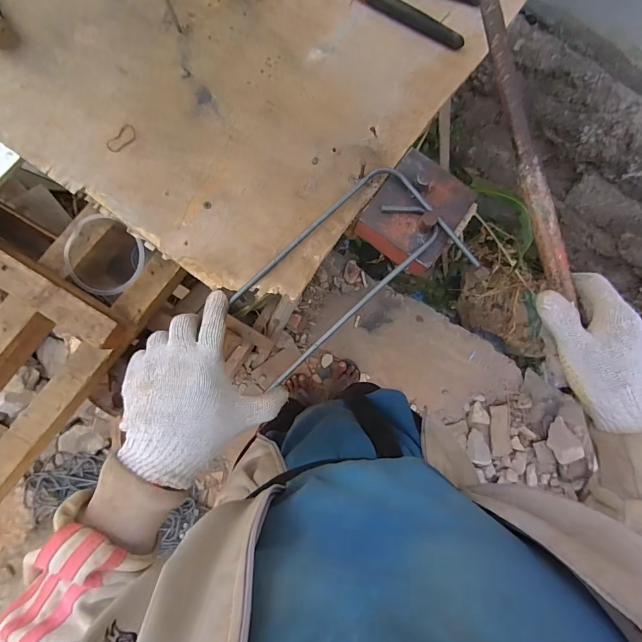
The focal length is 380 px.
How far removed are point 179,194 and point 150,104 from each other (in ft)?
0.330

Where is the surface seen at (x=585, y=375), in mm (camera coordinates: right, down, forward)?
(232, 46, 334)

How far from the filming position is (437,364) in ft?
4.657

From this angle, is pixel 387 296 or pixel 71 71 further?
pixel 387 296

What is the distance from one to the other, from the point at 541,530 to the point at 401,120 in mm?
387

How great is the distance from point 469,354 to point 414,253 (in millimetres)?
1124

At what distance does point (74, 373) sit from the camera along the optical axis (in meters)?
0.451

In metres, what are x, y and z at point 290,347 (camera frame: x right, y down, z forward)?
(-0.112, 0.093, 1.404)

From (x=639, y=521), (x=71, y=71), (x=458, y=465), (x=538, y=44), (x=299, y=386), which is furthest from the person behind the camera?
(x=299, y=386)

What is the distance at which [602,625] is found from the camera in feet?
0.629

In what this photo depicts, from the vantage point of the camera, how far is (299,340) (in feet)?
4.642

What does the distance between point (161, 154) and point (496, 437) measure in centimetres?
140.4

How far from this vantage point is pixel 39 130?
387mm

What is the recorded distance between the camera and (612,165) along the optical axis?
1.140m

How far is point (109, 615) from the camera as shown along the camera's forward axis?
0.770ft

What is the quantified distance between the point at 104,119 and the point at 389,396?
1.688 ft

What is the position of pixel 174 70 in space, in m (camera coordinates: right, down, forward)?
(-0.155, -0.267, 0.395)

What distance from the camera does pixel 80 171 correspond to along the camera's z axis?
39.2 cm

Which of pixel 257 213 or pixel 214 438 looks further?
pixel 257 213

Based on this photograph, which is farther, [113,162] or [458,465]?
[458,465]

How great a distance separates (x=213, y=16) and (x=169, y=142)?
0.146 m

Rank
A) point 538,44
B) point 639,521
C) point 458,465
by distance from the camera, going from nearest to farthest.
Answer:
point 639,521, point 458,465, point 538,44

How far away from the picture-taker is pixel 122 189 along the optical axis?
39.2cm
